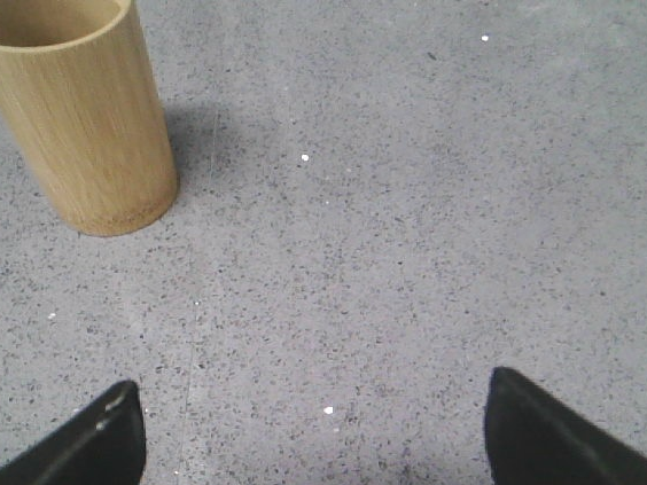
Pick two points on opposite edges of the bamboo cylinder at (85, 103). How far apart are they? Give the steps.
True size: about 7.1 cm
Edges: (7, 124), (155, 86)
Apparent size = sqrt((155 - 7)^2 + (124 - 86)^2) = 153 px
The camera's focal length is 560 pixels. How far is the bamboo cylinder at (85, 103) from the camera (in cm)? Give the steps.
Depth = focal length * true size / apparent size = 560 * 7.1 / 153 = 26.0 cm
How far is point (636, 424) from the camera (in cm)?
28.8
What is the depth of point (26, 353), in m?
0.299
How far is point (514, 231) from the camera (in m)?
0.356
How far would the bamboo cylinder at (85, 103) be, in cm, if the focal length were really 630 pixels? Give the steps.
Depth = focal length * true size / apparent size = 630 * 7.1 / 153 = 29.2 cm
